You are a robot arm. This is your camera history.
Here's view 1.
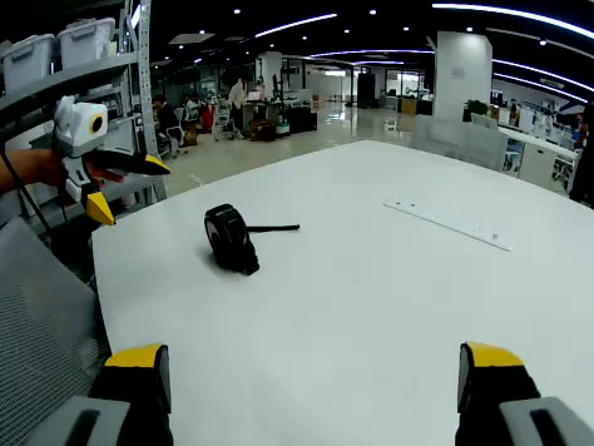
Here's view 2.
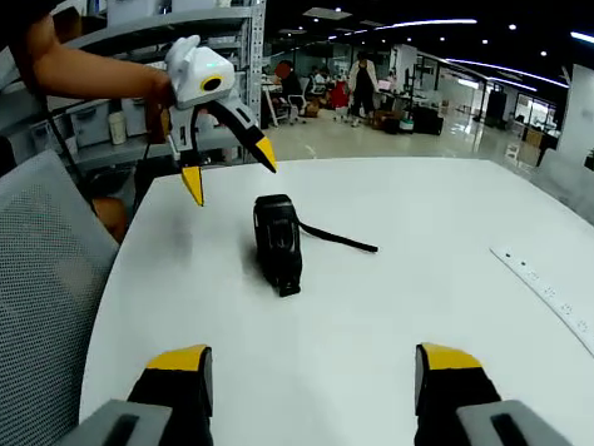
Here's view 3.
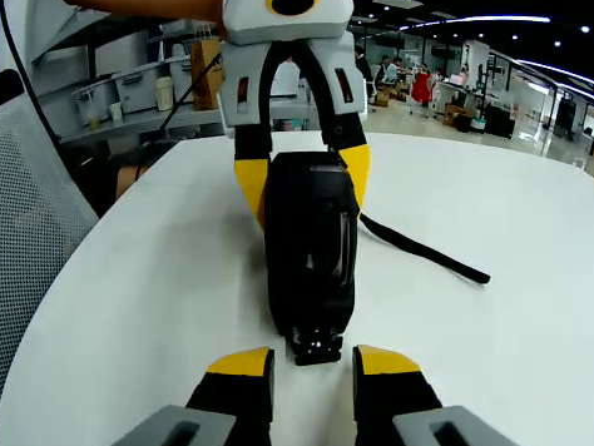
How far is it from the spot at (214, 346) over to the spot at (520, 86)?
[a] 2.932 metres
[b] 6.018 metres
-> b
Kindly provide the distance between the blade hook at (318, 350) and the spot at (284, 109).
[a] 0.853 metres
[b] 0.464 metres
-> a
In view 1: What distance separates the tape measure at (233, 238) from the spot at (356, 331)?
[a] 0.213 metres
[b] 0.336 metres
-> a
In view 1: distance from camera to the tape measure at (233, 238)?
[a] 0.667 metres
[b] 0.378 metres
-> b
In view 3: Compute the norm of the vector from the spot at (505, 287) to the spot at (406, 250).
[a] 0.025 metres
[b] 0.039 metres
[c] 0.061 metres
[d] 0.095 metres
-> d
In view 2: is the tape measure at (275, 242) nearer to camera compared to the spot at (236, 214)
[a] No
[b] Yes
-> b
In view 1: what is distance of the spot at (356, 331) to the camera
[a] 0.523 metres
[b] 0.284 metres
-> b
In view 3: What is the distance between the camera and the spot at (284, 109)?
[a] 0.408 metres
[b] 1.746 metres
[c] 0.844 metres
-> c
